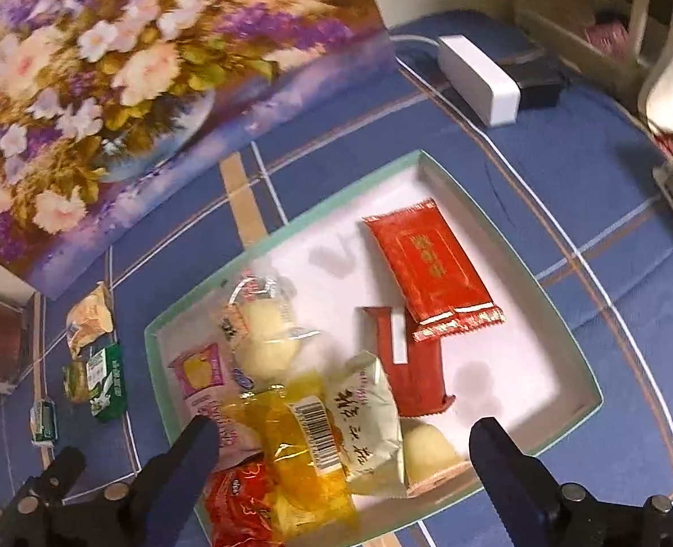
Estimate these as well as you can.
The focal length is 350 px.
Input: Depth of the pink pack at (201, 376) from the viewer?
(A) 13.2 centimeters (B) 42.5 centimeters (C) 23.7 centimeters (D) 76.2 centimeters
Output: C
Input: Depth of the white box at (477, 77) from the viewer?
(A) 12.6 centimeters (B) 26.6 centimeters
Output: B
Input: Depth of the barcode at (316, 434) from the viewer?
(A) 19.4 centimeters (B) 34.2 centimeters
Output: A
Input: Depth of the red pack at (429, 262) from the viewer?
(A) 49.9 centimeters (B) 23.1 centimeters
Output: B
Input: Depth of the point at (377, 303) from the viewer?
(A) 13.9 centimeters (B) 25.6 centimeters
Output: B
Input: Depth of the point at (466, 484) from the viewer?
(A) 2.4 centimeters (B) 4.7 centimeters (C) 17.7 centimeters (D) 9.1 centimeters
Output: C
